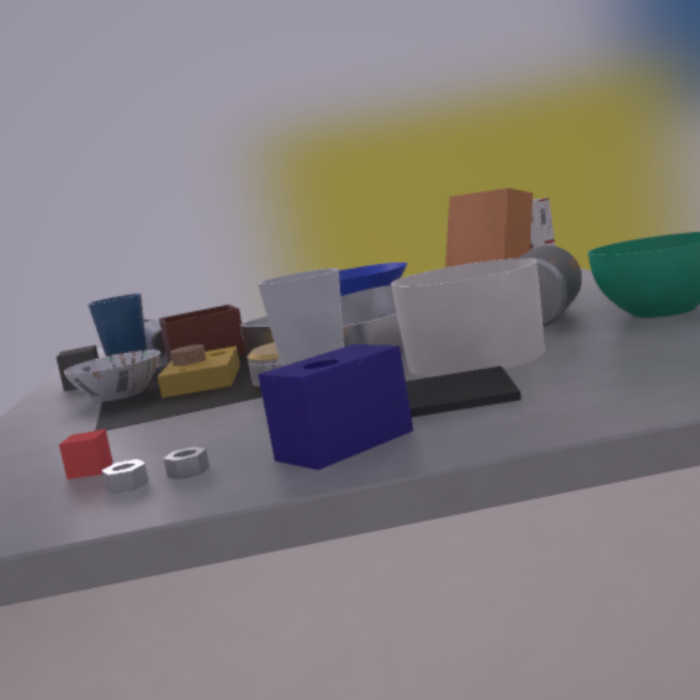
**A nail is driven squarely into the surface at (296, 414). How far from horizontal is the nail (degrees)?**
roughly 0°

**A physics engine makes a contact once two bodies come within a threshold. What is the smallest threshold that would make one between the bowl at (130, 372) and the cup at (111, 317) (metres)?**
roughly 0.08 metres

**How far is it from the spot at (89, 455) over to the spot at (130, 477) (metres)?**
roughly 0.07 metres

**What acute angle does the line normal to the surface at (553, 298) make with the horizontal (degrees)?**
roughly 0°

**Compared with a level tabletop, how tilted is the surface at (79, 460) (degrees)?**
roughly 90°

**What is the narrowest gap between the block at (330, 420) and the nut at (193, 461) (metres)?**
roughly 0.05 metres

